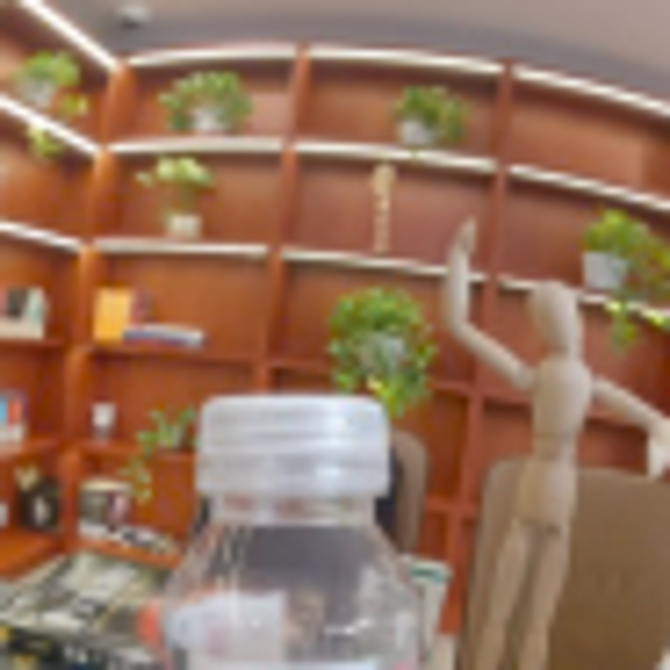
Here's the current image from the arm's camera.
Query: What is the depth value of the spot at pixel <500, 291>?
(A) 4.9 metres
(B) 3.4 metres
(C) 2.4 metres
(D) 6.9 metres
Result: C
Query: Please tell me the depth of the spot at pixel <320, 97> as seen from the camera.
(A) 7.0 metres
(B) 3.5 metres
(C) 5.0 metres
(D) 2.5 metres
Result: D
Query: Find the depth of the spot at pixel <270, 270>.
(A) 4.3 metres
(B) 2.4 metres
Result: B
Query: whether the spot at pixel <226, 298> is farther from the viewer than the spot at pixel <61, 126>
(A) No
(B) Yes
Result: B
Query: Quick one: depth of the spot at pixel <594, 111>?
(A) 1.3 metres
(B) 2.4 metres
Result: B
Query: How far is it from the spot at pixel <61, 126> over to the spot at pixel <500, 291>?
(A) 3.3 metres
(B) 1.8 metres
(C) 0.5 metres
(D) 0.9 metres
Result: B
